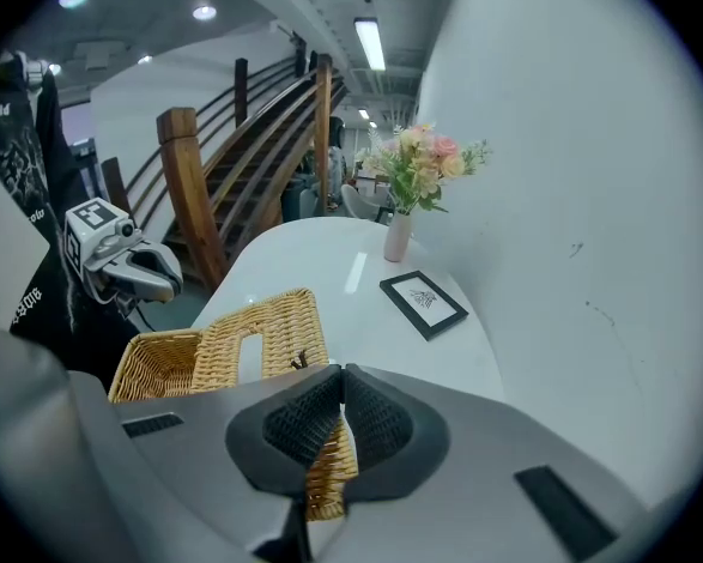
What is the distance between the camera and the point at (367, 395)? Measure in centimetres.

approx. 7.7 cm

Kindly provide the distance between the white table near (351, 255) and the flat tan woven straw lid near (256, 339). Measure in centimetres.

approx. 31.8 cm

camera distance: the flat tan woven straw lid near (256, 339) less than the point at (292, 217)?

yes

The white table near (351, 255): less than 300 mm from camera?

no

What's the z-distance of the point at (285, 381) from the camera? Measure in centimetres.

approx. 7.3 cm

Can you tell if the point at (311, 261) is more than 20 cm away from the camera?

yes

